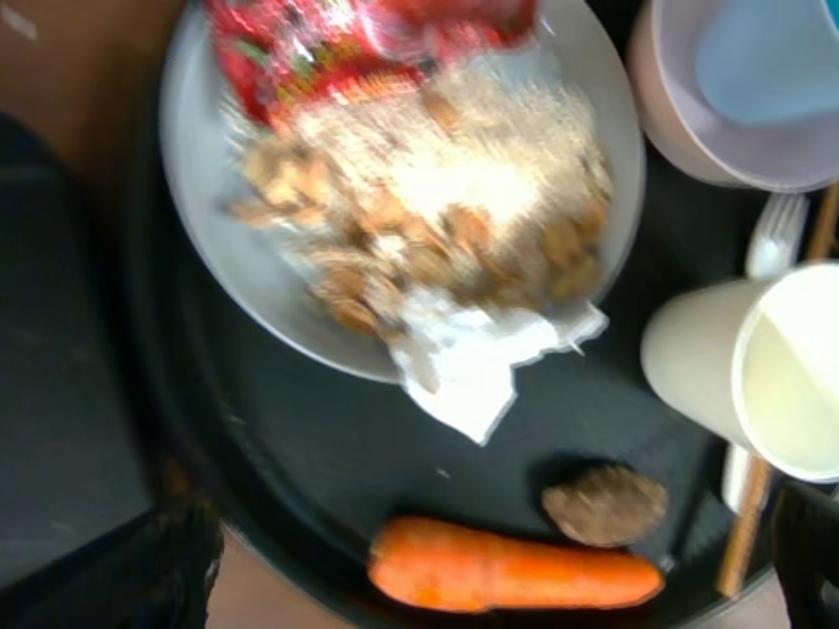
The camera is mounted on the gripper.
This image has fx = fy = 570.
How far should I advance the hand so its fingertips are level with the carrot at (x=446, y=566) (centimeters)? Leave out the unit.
8.5
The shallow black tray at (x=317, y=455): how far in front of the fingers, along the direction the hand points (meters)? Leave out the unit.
0.116
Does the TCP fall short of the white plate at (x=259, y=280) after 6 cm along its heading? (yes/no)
yes
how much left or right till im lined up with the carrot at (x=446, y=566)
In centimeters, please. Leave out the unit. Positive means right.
-2.0
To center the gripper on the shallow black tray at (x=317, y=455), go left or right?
left
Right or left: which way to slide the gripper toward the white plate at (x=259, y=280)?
left
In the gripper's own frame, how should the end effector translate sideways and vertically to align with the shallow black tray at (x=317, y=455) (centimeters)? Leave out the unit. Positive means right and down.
(-7.6, 8.4)
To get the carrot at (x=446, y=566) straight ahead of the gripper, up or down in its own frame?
down
